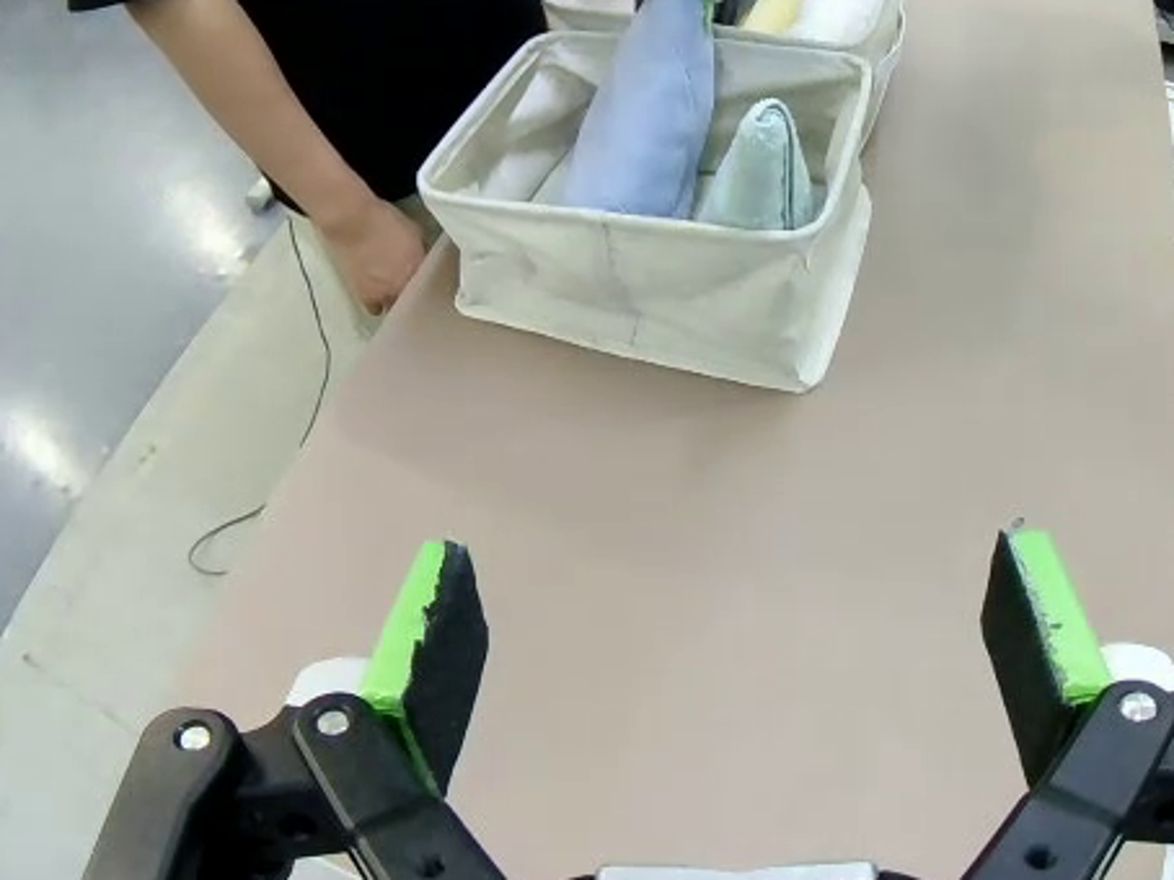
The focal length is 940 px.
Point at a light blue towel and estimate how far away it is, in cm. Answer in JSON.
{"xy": [637, 154], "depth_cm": 61.5}
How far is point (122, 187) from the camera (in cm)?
222.7
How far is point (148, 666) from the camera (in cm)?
134.2
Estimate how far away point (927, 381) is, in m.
0.633
